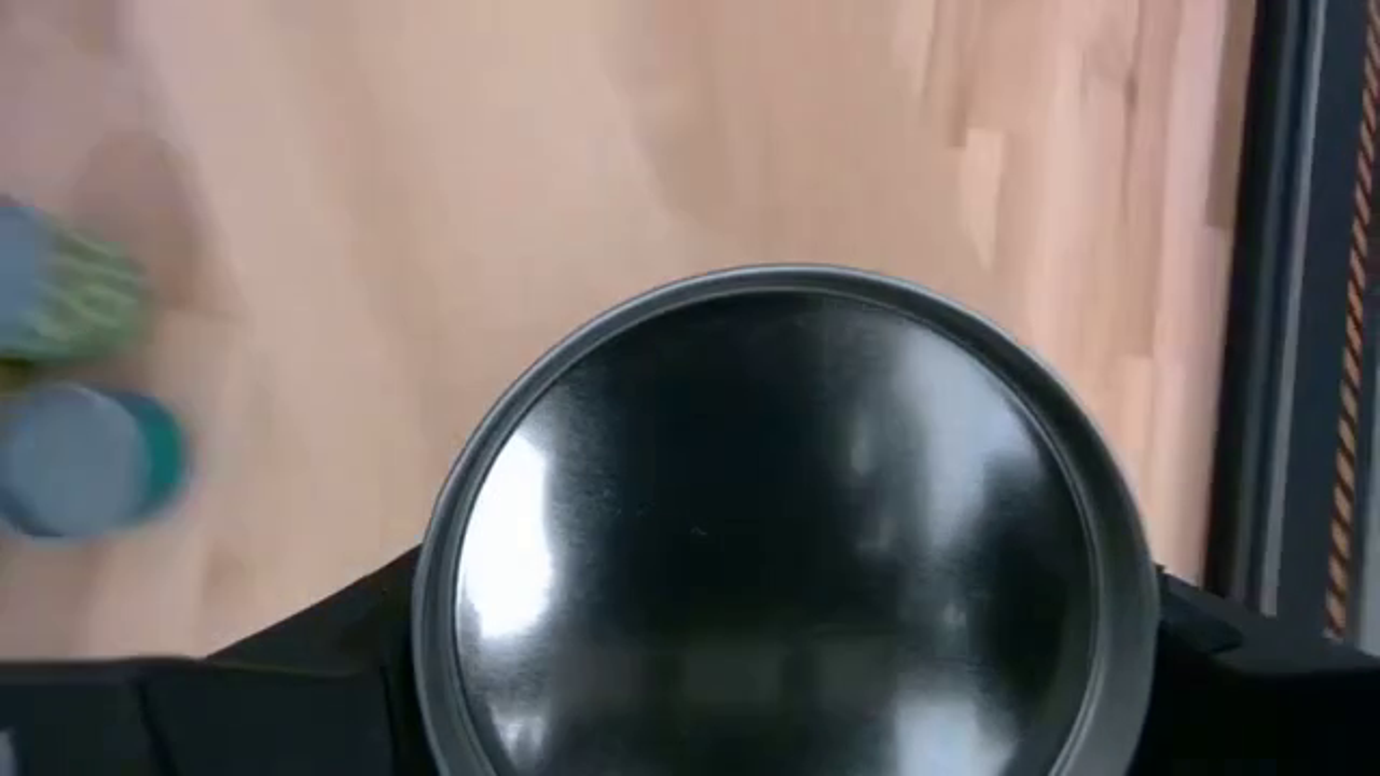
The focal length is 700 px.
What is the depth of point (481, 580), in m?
0.07
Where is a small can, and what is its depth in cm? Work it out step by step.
Position in the image: (93, 442)
Edges: (93, 389), (93, 535)
Size in pixels = 535 - 389 = 146 px
Physical size: about 6.0 cm
Distance from the camera = focal length * physical size / size in pixels = 700 * 6.0 / 146 = 28.8 cm
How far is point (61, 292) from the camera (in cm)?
26.9
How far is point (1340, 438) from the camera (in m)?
0.36
